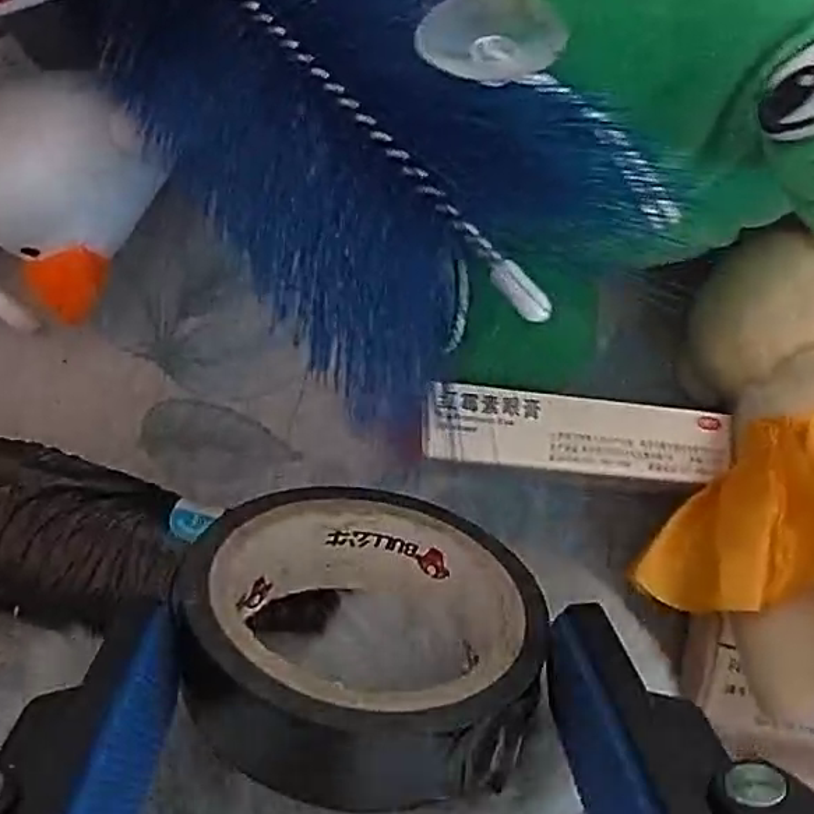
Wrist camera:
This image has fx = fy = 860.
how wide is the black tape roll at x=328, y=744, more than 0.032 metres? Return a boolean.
true
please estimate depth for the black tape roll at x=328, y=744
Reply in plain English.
That's 0.10 metres.
